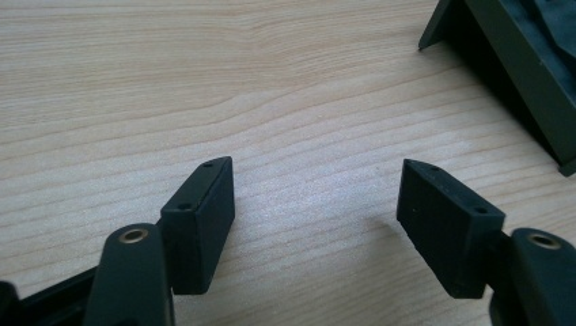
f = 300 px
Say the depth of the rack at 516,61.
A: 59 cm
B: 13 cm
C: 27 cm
B
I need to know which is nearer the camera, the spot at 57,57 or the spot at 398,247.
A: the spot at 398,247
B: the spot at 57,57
A
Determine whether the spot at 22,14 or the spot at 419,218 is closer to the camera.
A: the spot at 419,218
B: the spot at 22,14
A
